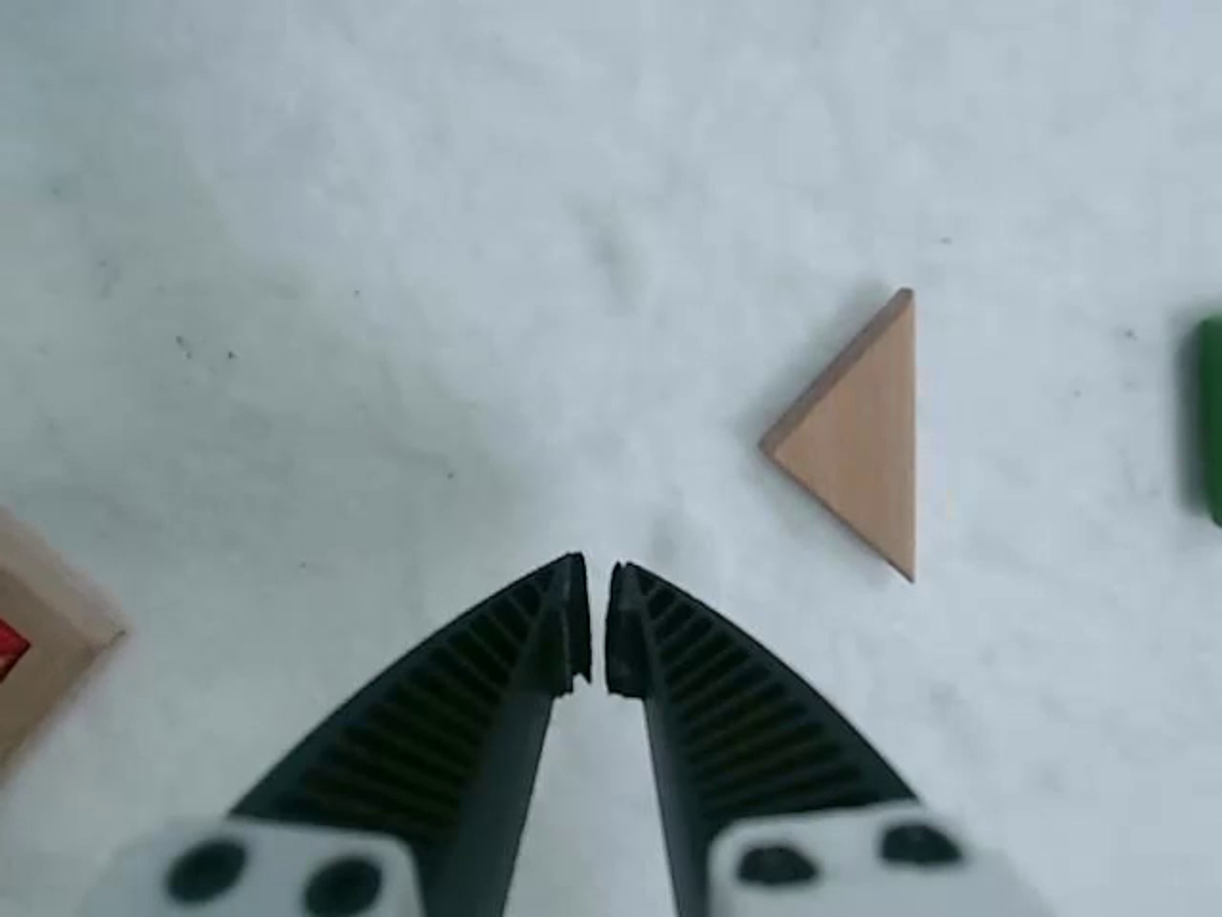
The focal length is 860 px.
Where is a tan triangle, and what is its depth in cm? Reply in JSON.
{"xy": [862, 436], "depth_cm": 13.9}
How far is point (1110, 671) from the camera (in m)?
0.152
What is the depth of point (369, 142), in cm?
13.8
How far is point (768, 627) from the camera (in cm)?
15.5
